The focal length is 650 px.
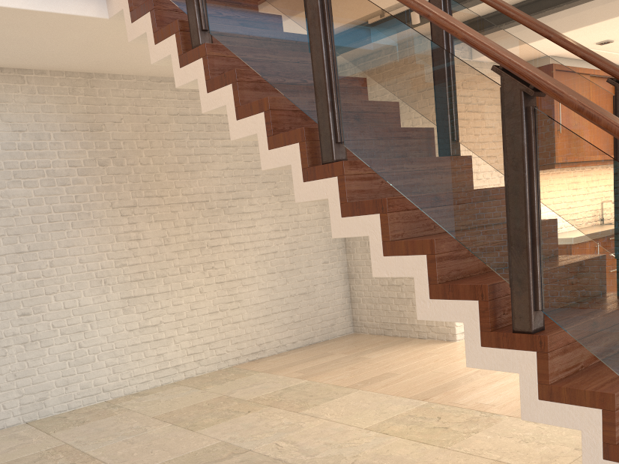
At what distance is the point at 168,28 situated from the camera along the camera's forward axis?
4.14 metres

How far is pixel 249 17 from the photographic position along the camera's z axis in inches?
143

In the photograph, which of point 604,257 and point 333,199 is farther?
point 333,199

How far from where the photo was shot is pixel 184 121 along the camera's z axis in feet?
21.7

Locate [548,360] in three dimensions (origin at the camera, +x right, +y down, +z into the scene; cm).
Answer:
(90, 47, 238)

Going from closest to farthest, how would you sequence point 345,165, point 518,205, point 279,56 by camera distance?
point 518,205 → point 345,165 → point 279,56

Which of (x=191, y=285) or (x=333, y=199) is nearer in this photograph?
(x=333, y=199)

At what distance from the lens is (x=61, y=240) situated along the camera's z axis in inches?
227

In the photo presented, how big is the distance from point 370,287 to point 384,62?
16.1ft

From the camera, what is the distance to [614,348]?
2.24 m

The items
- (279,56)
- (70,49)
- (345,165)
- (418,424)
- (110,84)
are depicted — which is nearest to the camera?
(345,165)

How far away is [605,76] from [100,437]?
682 centimetres

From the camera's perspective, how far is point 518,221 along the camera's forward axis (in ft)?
8.06

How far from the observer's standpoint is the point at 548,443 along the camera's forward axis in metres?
3.65

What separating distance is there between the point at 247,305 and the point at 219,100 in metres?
3.46

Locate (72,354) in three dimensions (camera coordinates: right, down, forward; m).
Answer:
(-2.09, 1.07, 5.71)

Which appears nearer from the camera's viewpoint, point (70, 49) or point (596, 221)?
point (596, 221)

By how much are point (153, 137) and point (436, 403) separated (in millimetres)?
3626

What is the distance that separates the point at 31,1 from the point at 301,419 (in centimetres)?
321

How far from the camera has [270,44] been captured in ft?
11.6

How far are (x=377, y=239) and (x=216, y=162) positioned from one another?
161 inches

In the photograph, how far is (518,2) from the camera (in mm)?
6038

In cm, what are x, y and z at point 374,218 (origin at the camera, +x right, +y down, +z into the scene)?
(29, -6, 301)
